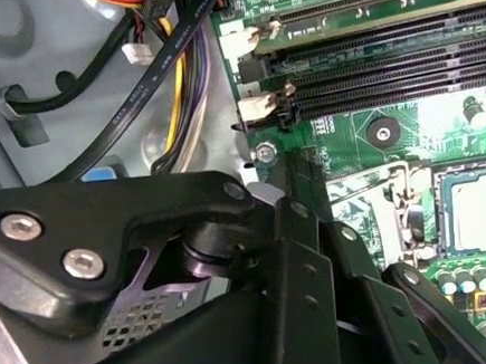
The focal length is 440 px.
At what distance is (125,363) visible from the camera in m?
0.06

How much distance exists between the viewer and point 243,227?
10.8cm

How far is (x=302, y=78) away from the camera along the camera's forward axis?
5.93 inches

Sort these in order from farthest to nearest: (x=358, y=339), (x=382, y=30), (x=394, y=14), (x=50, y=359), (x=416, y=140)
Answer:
(x=416, y=140)
(x=382, y=30)
(x=394, y=14)
(x=358, y=339)
(x=50, y=359)

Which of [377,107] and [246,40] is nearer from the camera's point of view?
[246,40]

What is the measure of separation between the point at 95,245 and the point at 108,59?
0.371 feet

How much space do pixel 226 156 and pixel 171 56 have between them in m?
0.05

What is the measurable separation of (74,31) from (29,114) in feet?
0.13

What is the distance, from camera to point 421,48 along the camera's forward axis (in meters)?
0.14

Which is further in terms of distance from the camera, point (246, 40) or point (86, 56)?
point (86, 56)

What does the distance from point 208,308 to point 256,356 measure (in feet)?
0.04

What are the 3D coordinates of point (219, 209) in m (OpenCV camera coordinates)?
(-0.005, 0.006, 0.103)

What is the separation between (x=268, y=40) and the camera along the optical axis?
0.13 meters

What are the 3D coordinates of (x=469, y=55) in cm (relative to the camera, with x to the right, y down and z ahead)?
(7.2, -4.0, 13.8)

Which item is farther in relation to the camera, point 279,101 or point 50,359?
point 279,101

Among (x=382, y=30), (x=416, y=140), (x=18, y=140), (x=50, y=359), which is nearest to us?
(x=50, y=359)

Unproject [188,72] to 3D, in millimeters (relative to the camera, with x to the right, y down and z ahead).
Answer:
(-19, -37, 154)

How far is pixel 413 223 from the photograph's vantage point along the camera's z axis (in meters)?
0.17

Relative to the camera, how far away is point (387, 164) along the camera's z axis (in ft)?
0.54

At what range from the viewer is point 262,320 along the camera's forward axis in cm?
8.0

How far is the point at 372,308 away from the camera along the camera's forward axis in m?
0.09

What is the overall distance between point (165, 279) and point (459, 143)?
0.380ft

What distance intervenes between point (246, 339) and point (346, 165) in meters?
0.11
